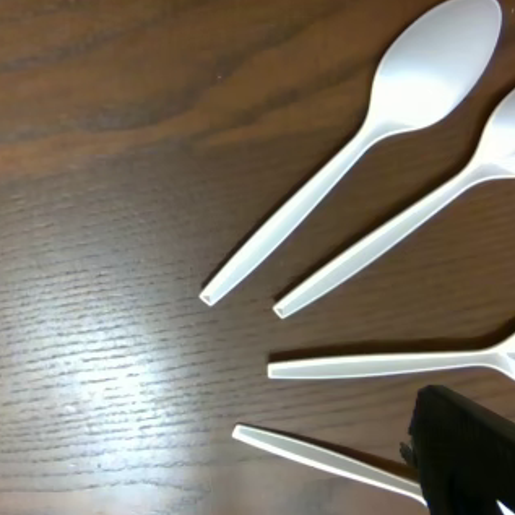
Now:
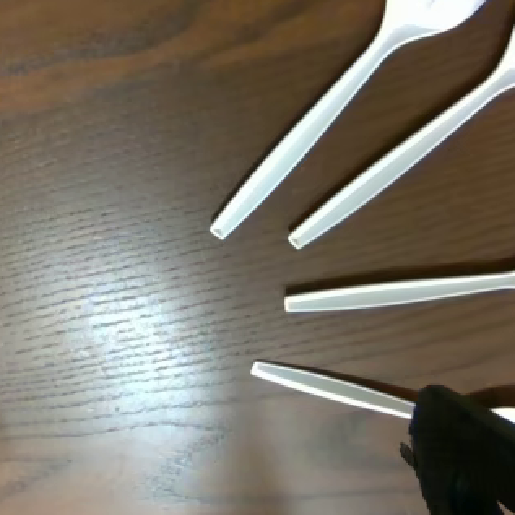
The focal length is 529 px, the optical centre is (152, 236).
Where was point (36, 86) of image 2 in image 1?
[43, 153]
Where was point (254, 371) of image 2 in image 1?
[235, 434]
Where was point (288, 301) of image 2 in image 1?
[271, 367]
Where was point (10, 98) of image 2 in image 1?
[17, 162]
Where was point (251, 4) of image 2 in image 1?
[247, 92]
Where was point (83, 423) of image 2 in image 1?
[64, 478]
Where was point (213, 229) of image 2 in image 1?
[202, 296]
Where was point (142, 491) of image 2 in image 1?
out of view
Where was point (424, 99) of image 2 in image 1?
[403, 187]
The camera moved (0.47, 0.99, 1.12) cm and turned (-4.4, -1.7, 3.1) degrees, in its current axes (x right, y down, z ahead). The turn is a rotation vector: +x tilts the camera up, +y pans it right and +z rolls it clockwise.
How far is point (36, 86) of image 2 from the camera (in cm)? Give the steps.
Same point in image 1: (43, 153)
Lens distortion: small
With the camera's turn undone = (43, 153) rotated by (4.4, 1.7, -3.1) degrees = (52, 117)
Disparity in y = 117 - 86 = 31 px
Pixels from centre = 117 - 236 = -119 px
Depth = (focal length * move down - pixels from centre * move ahead) / disparity = (529 * 0.99 - (-119) * 1.12) / 31 = (523.71 - (-133.28)) / 31 = 656.99 / 31 = 21.2 cm
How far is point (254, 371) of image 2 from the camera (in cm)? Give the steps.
Same point in image 1: (235, 434)
Lens distortion: small
With the camera's turn undone = (235, 434) rotated by (4.4, 1.7, -3.1) degrees = (258, 385)
Disparity in y = 385 - 371 = 14 px
Pixels from centre = 385 - 236 = 149 px
Depth = (focal length * move down - pixels from centre * move ahead) / disparity = (529 * 0.99 - 149 * 1.12) / 14 = (523.71 - 166.88) / 14 = 356.83 / 14 = 25.5 cm
